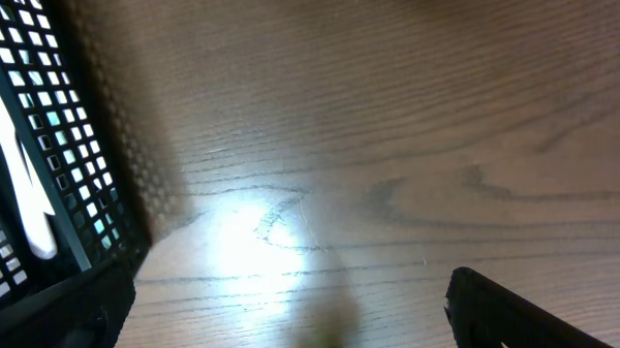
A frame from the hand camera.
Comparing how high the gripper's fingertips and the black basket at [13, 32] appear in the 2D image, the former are lower.
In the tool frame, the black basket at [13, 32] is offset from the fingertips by 6.1 inches to the left, 2.5 inches up and 5.0 inches forward.
